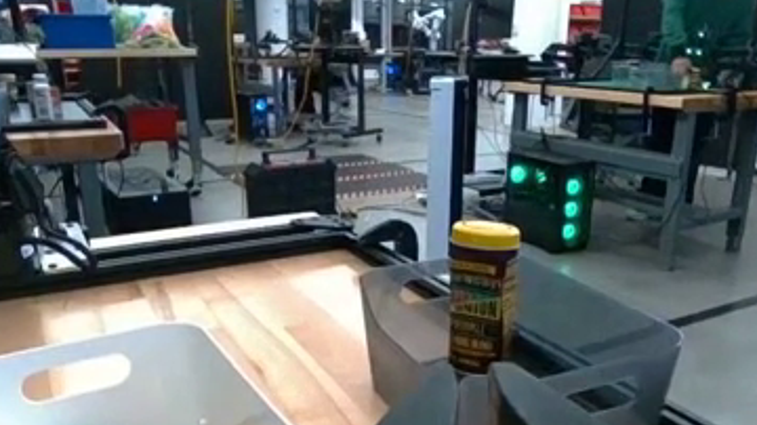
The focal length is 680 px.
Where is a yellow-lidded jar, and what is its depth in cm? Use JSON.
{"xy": [484, 295], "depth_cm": 51.2}
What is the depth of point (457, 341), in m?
0.534
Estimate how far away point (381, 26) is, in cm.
511.7
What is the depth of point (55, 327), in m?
0.624
